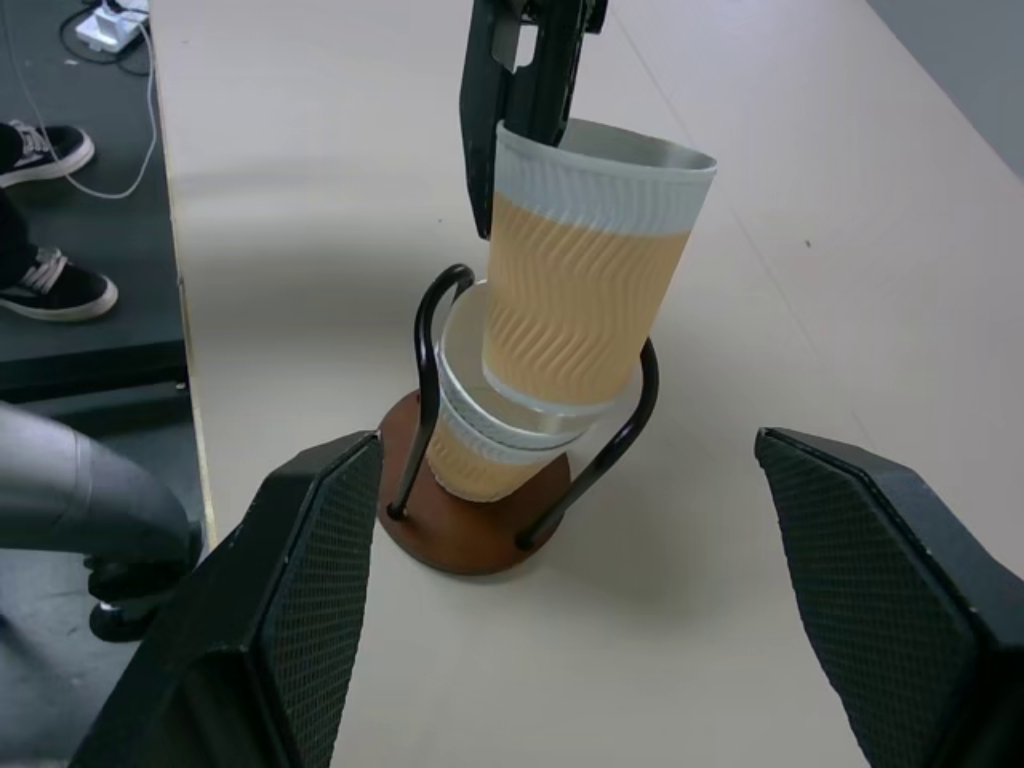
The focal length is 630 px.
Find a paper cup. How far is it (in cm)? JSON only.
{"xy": [596, 212], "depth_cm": 17.3}
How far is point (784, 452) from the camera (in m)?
0.098
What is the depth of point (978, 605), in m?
0.061
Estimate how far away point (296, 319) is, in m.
0.353
